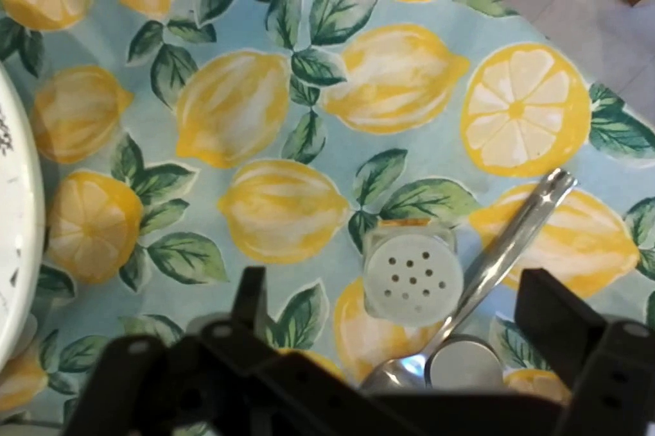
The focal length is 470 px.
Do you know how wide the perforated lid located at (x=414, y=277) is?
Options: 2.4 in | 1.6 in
1.6 in
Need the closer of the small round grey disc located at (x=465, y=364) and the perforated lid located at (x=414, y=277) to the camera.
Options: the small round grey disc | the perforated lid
the perforated lid
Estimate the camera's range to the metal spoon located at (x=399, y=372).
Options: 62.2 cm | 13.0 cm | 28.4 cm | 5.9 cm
28.4 cm
